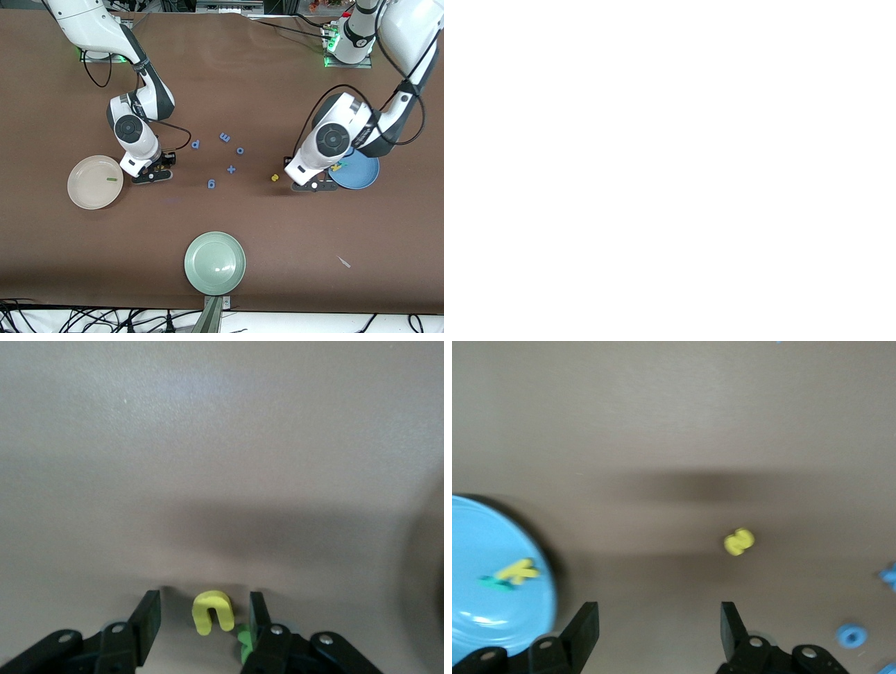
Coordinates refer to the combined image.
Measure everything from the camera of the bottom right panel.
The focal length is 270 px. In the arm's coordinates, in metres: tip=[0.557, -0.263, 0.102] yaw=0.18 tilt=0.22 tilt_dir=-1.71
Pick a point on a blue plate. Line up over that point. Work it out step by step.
Blue plate: at (480, 619)
Where the gripper would land: (672, 541)
Error right in the picture ≈ -0.215 m
Error up in the picture ≈ -0.091 m
Picture right, in the arm's axes = (cos(yaw), sin(yaw)) = (cos(0.18), sin(0.18)) = (0.984, 0.179)
Picture up, in the arm's axes = (-sin(yaw), cos(yaw)) = (-0.179, 0.984)
Move = error right * picture right + error up * picture up = -0.215 * (0.984, 0.179) + (-0.091) * (-0.179, 0.984) = (-0.195, -0.128) m
Goal = tip + move = (0.557, -0.263) + (-0.195, -0.128) = (0.362, -0.391) m
Distance to move = sqrt((-0.195)^2 + (-0.128)^2) = 0.233 m
Lined up already (within 0.02 m)? 0.233 >= 0.02, so no
